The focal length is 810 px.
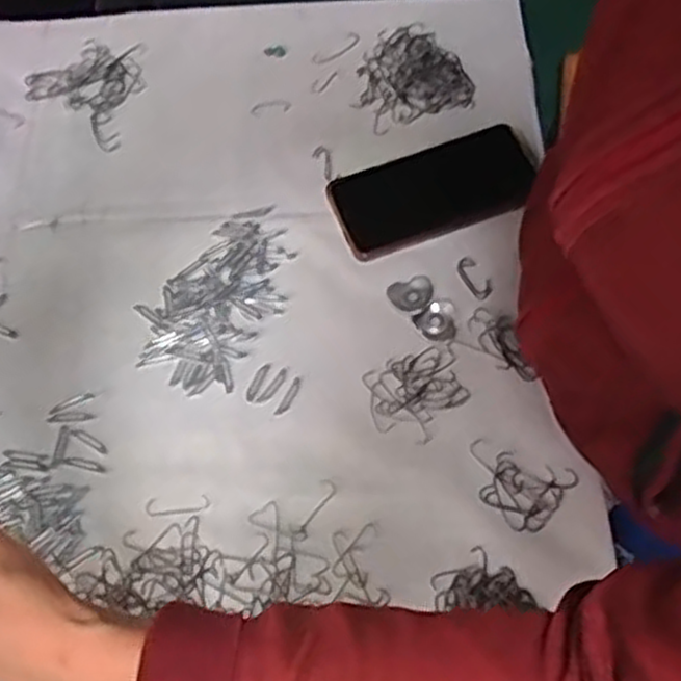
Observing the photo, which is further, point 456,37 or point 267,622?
point 456,37

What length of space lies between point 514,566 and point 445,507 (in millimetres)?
59

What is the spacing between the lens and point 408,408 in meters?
0.595

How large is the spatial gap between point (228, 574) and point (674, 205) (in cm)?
38.5

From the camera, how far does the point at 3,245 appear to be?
0.665 m

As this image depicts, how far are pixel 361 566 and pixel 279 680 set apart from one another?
25.2cm

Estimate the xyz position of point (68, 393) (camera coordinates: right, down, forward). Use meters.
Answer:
(-0.206, 0.040, 0.606)

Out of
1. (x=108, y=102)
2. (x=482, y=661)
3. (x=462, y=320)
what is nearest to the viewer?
(x=482, y=661)

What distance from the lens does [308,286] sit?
64.0 centimetres

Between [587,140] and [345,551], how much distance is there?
1.121 feet

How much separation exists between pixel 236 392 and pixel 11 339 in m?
0.185

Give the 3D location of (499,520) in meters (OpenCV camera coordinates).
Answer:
(0.109, 0.123, 0.557)

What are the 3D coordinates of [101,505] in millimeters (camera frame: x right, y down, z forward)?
(-170, 117, 568)

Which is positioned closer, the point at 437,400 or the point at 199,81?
the point at 437,400

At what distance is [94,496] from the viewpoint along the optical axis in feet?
1.875

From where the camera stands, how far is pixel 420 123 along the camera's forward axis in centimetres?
70.7

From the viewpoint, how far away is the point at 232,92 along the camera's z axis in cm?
73.0

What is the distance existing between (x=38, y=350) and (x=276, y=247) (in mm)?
203

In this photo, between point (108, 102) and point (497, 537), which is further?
point (108, 102)

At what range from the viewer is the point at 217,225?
66.6 cm

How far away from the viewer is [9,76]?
738mm

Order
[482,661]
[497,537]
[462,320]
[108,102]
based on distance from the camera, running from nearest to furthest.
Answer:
[482,661] → [497,537] → [462,320] → [108,102]

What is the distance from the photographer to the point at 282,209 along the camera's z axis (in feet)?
2.203
